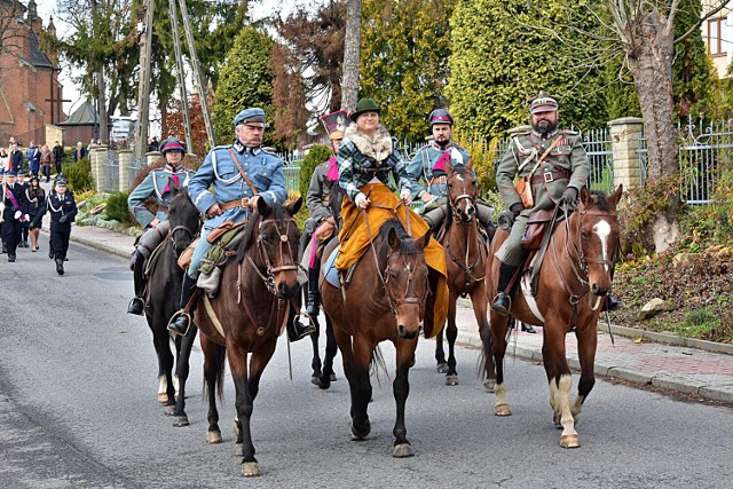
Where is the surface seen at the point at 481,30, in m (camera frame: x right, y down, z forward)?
(2.65, -4.94, 24.30)

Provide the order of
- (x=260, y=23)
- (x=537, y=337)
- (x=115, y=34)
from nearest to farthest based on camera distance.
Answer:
1. (x=537, y=337)
2. (x=260, y=23)
3. (x=115, y=34)

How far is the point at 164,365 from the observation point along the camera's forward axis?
35.1 ft

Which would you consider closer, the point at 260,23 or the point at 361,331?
the point at 361,331

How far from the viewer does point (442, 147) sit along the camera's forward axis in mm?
12617

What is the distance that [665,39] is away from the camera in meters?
16.9

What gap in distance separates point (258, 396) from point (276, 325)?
2575 millimetres

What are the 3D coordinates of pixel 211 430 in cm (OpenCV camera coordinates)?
(-131, 157, 891)

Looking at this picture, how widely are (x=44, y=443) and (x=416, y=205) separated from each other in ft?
48.2

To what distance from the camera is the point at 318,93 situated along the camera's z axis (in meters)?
43.4

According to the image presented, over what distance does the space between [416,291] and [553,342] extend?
1526 millimetres

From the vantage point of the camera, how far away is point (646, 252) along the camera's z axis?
16.8m

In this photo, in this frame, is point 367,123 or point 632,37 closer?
point 367,123

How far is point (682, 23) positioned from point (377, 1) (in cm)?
1578

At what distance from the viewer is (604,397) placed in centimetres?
1041

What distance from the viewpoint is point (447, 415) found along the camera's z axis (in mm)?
9734

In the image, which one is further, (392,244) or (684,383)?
(684,383)

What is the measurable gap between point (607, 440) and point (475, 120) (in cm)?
1680

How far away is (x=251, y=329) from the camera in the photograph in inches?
331

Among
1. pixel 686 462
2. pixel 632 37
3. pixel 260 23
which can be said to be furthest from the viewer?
pixel 260 23

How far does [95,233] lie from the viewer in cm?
3431

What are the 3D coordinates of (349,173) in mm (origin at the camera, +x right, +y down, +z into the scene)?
(-142, -608, 9023)

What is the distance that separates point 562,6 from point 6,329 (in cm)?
1075
